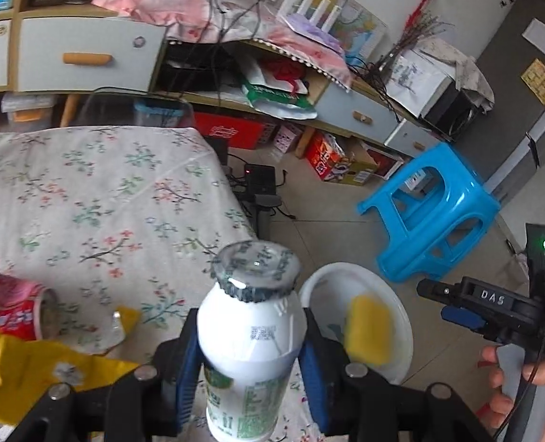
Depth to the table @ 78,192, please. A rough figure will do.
10 inches.
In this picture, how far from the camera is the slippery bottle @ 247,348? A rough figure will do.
3 inches.
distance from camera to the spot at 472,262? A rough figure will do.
58 inches.
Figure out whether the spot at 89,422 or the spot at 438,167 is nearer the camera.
The spot at 89,422.
